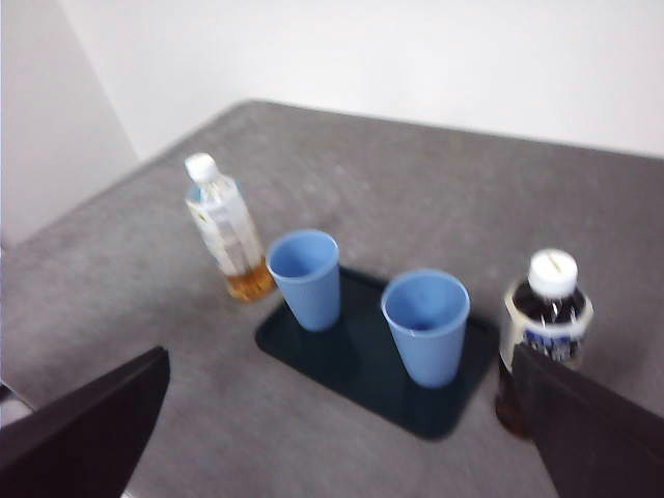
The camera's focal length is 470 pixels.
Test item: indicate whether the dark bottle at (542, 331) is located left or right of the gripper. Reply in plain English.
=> Easy: right.
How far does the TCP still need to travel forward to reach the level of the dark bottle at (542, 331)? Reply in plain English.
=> 0.192 m forward.
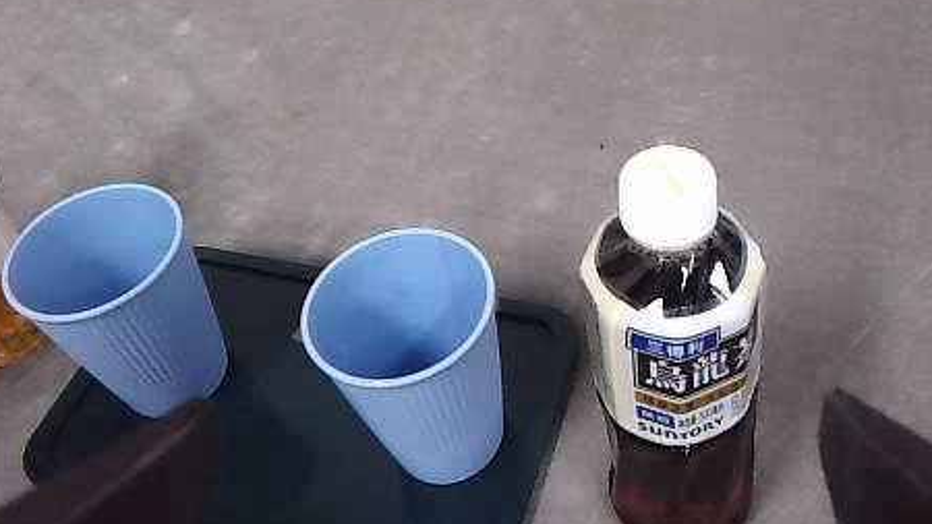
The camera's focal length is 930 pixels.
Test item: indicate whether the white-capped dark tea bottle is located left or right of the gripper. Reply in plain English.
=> Easy: right.
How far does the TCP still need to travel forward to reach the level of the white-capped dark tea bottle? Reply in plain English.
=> 0.161 m forward.
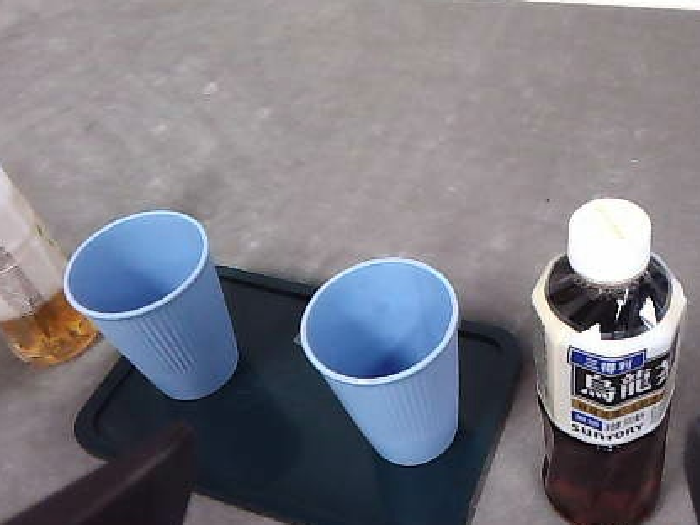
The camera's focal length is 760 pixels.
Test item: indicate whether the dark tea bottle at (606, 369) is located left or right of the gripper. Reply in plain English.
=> Easy: right.
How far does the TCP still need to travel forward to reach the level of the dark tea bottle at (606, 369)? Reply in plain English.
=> 0.159 m forward.
